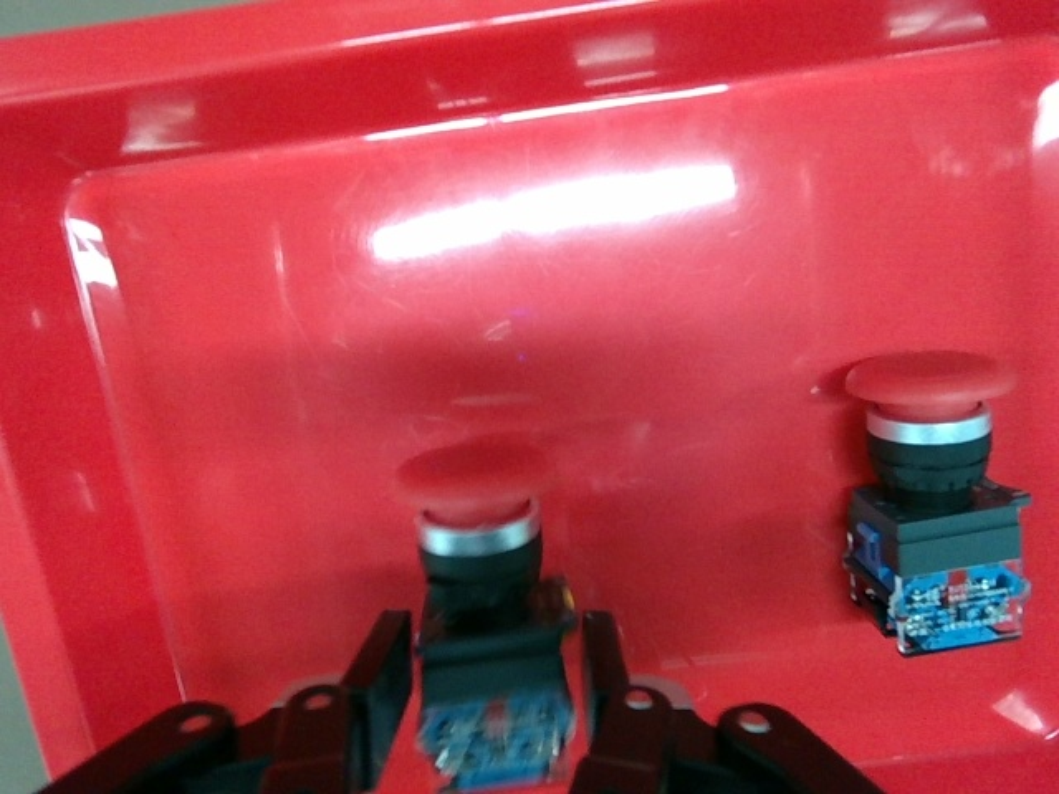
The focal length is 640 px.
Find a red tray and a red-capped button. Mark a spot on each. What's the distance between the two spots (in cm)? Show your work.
Red tray: pixel (325, 240), depth ≈ 17.9 cm
Red-capped button: pixel (932, 384), depth ≈ 16.5 cm
Gap across the image ≈ 16.7 cm
Depth gap = 17.9 − 16.5 = 1.4 cm
Straight-line distance = √(gap across the image² + depth gap²) = √(16.7² + 1.4²) = 16.8 cm
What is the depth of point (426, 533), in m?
0.139
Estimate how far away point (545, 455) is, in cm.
18.9
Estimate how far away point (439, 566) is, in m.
0.140
